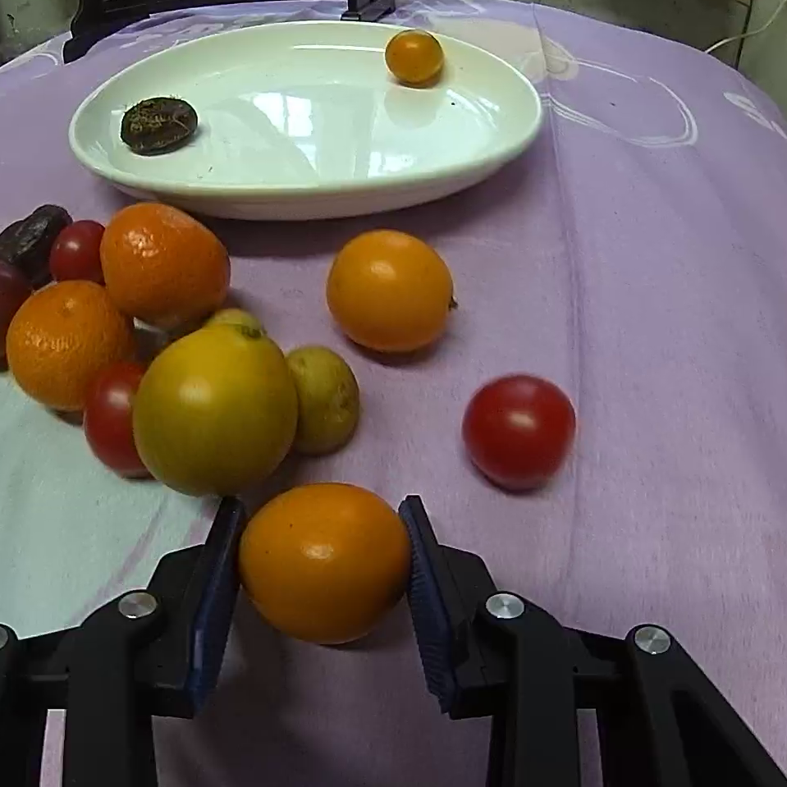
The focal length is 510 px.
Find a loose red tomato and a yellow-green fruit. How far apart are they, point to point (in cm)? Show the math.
Loose red tomato: pixel (519, 431), depth ~ 11.9 cm
Yellow-green fruit: pixel (215, 411), depth ~ 9.7 cm
Difference across the image ~ 7.0 cm
Depth difference = 11.9 - 9.7 = 2.2 cm
Total distance = sqrt(difference across the image**2 + depth difference**2) = sqrt(7.0**2 + 2.2**2) = 7.3 cm
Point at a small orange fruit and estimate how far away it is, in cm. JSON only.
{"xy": [413, 57], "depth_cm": 26.6}
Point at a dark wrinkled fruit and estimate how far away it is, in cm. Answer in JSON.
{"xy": [157, 126], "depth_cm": 22.8}
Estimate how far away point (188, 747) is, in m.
0.096
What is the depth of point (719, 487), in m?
0.120
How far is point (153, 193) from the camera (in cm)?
17.8
